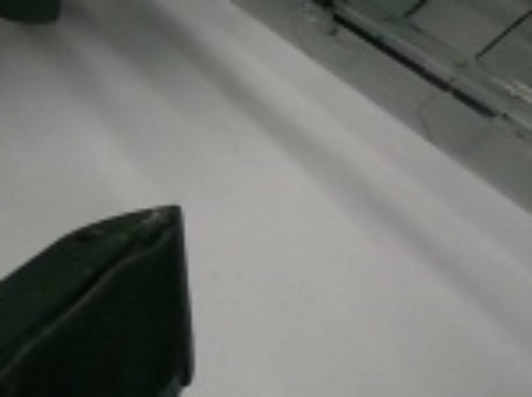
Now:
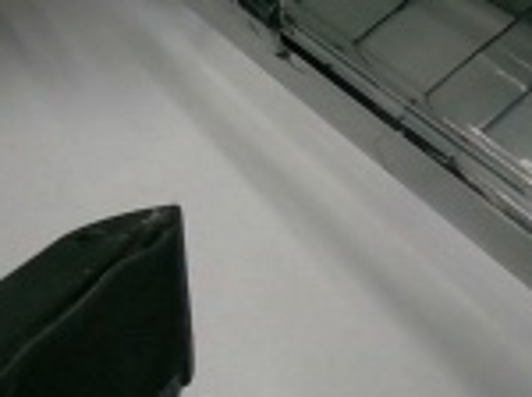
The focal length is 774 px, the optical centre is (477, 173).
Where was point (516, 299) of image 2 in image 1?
out of view
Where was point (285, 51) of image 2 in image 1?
[336, 28]
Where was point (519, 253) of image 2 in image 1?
out of view
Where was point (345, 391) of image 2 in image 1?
[394, 345]
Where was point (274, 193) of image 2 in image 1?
[317, 168]
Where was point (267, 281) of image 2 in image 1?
[314, 248]
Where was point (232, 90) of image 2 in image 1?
[271, 76]
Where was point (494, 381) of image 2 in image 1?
out of view
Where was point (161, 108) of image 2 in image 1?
[203, 94]
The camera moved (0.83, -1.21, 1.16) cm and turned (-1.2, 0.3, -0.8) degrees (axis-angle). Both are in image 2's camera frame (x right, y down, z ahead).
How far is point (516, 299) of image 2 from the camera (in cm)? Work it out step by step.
In image 1: out of view, so can't triangulate
Estimated depth ≈ 17.8 cm
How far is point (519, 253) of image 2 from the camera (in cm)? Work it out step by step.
In image 1: out of view, so can't triangulate
Estimated depth ≈ 15.3 cm
